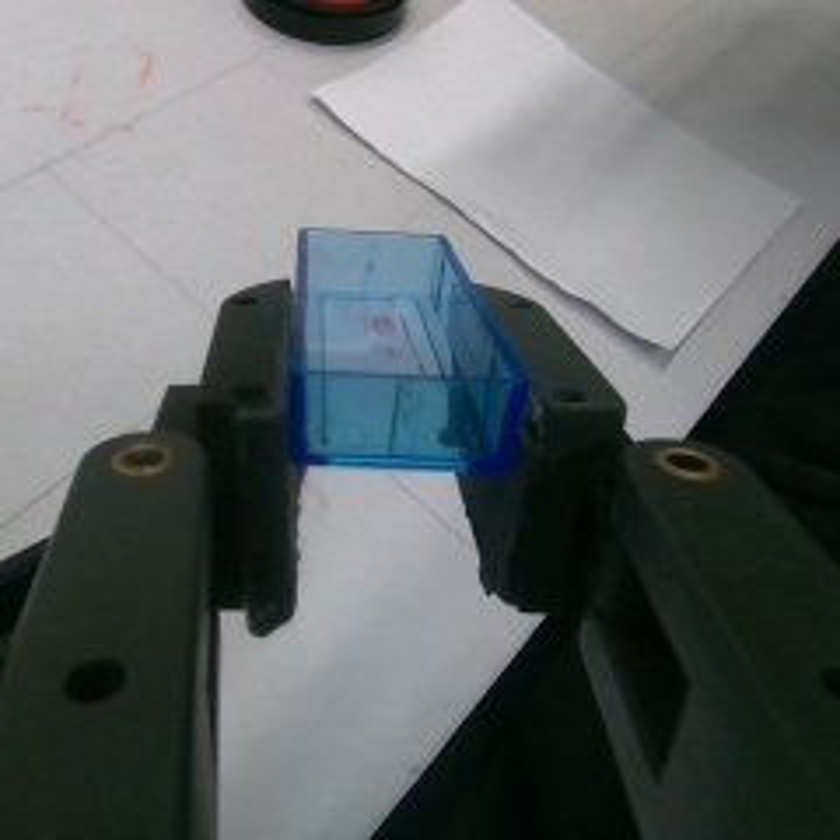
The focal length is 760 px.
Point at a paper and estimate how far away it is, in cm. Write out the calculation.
Position in the image: (603, 194)
Edges: (397, 49), (728, 278)
Apparent size = √((728 − 397)² + (278 − 49)²) = 402 px
Real size ≈ 14.7 cm
Distance = focal length × real size / apparent size = 760 × 14.7 / 402 = 27.8 cm
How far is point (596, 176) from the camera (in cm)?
26.7
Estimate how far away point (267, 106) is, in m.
0.266
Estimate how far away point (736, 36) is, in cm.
32.7
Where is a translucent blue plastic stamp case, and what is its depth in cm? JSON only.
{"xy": [418, 407], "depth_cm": 9.1}
